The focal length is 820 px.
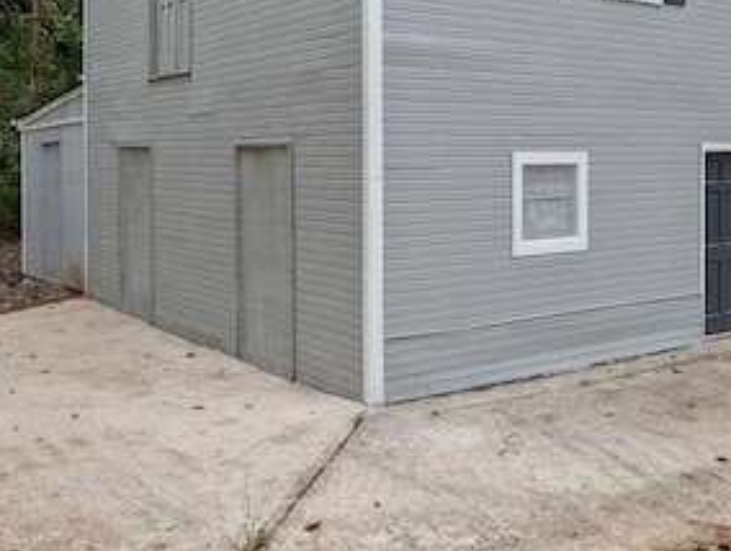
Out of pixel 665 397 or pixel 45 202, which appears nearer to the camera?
pixel 665 397

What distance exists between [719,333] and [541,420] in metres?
3.25

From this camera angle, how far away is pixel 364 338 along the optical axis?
6.09m

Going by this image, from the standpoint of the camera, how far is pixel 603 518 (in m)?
4.34

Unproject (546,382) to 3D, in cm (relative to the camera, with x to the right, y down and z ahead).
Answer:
(151, 85, 673)

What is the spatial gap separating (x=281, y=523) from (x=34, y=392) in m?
3.37

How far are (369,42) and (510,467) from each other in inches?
118

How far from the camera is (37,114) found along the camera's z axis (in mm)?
12775

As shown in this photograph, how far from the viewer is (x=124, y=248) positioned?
1018 centimetres

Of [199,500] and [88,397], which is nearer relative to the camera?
[199,500]

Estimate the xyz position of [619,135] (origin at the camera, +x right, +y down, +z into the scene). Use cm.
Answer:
(228, -125, 700)

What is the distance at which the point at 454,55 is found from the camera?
607cm

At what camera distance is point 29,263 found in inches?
520

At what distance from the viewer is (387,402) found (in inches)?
244

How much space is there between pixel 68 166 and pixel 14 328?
303cm

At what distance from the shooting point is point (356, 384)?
6.25 meters

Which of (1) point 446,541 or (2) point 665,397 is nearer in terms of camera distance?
(1) point 446,541

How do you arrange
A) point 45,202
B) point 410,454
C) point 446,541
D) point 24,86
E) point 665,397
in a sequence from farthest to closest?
point 24,86
point 45,202
point 665,397
point 410,454
point 446,541

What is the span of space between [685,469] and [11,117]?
46.9 ft

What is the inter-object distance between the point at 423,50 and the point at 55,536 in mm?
3774

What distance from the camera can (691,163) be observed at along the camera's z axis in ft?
24.6

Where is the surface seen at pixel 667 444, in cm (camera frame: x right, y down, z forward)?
(200, 109, 536)

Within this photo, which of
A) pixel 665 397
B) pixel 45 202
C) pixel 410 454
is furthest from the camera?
pixel 45 202
